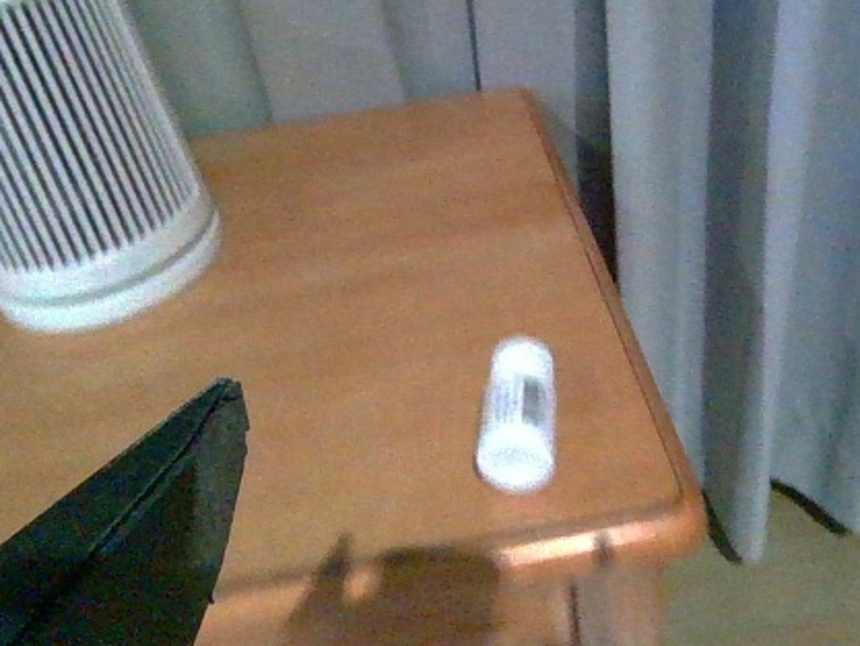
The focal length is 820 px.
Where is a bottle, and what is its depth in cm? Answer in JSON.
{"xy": [516, 411], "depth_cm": 32.3}
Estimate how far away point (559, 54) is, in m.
0.614
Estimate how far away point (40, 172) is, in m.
0.413
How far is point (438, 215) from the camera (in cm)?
51.0
